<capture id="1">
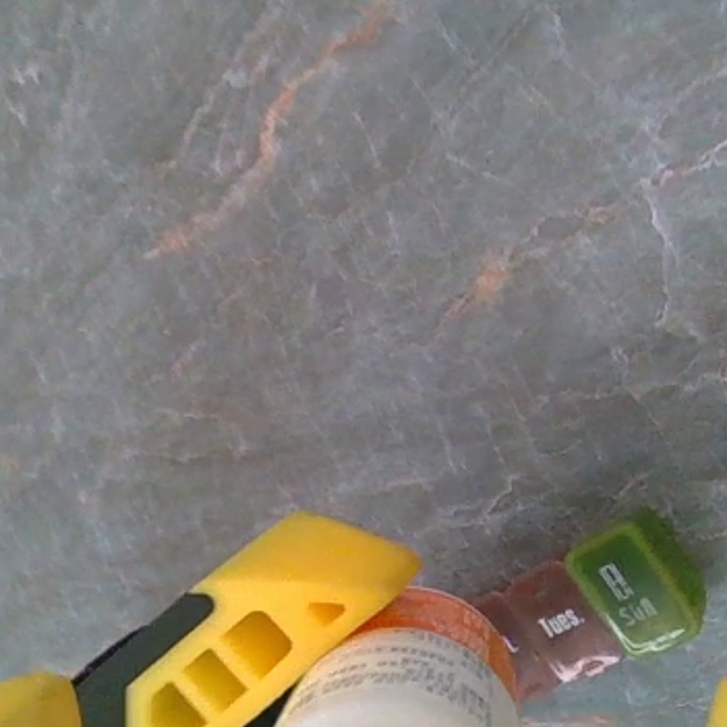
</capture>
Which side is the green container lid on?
right
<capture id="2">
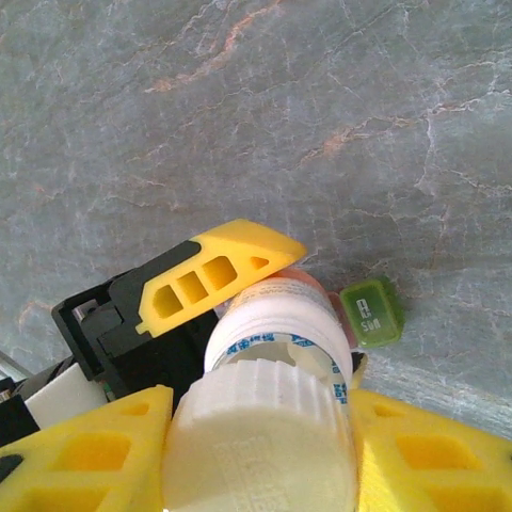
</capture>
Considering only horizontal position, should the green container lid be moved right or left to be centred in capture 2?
left
